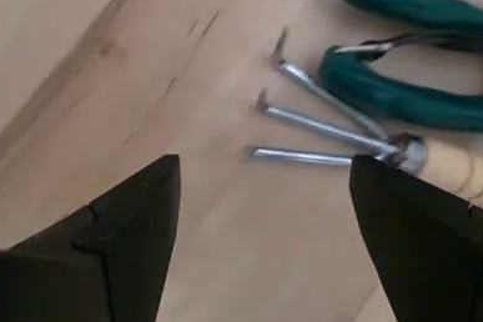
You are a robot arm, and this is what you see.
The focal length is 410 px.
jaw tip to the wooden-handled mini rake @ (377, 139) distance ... 0.063 m
